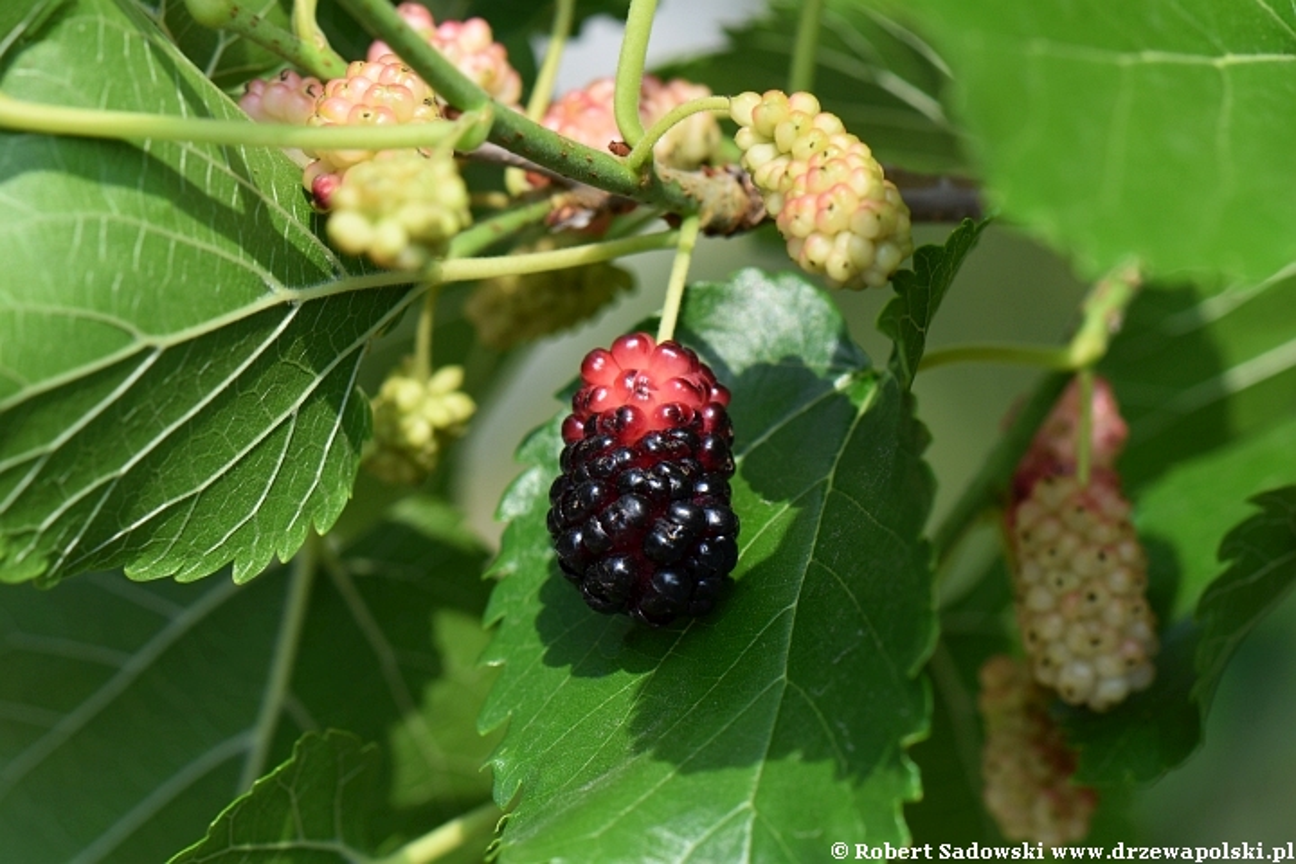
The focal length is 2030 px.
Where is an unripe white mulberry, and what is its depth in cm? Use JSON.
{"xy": [1079, 566], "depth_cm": 15.1}
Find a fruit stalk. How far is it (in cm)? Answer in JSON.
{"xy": [677, 278], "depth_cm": 13.3}
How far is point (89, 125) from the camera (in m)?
0.116
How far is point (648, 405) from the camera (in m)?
0.129
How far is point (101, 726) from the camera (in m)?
0.178
